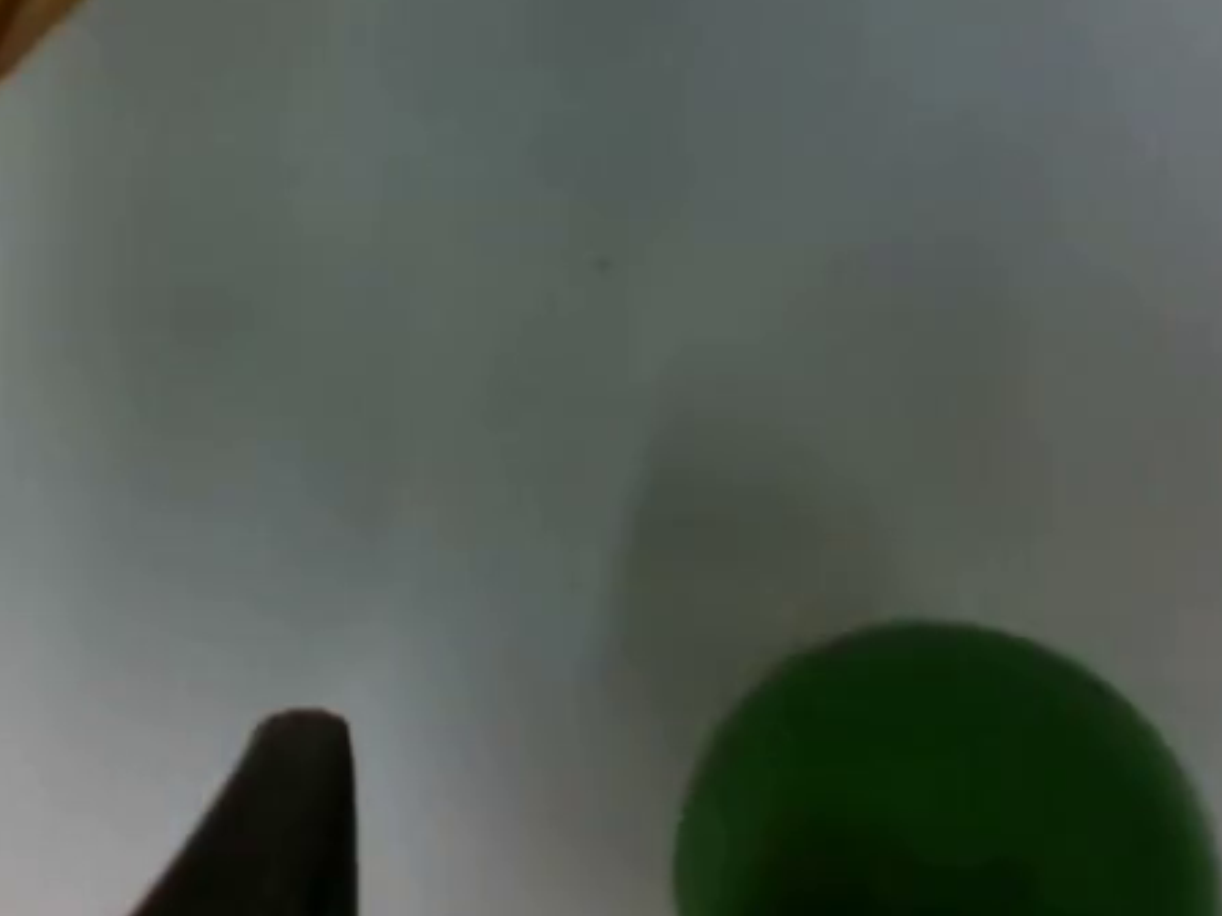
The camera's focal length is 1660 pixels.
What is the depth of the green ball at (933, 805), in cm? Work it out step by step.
Real size ≈ 4.1 cm
Endpoints: (687, 805), (1198, 805)
Size in pixels = 1198 − 687 = 511 px
Distance = focal length × real size / size in pixels = 1660 × 4.1 / 511 = 13.3 cm
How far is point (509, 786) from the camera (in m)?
0.16
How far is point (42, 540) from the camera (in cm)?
16.0
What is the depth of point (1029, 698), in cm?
13.4
